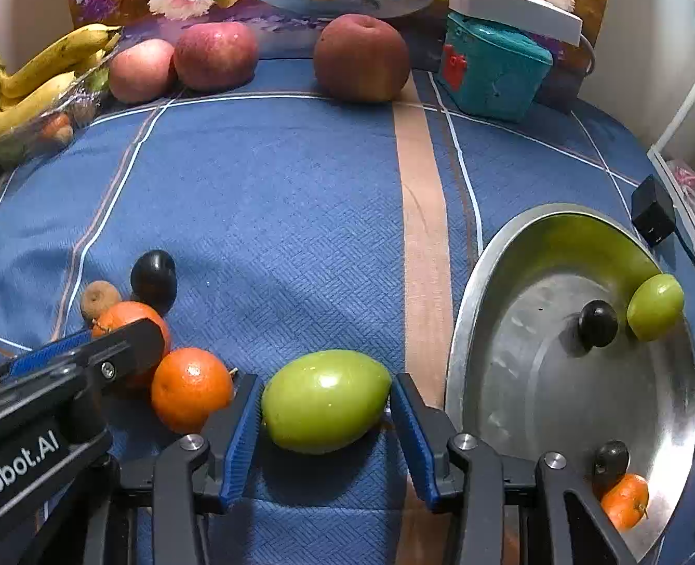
Depth of the point at (x=425, y=203) from the viewer, in cm? Tell me briefly. It's 18.1 cm away.
Work out whether the point at (x=411, y=342) or the point at (x=323, y=222) is the more distant one. Tell me briefly. The farther one is the point at (x=323, y=222).
For this image, determine the depth of the point at (x=460, y=141). Measure in cm. Tell me briefly. Looks like 21.6 cm.
For this image, determine the depth of the point at (x=88, y=226). Measure in cm. Tell me briefly. Close to 16.3 cm.
From the camera, how far is the point at (x=228, y=234), in cm? Tell me briefly. Depth: 16.4 cm.
depth of the point at (x=208, y=233)
Measure in cm. Tell me briefly. That's 16.4 cm.
How much distance lies between the point at (x=411, y=342) and the point at (x=208, y=233), point to point, in cm? Tell me briefly. Just about 12.2 cm.
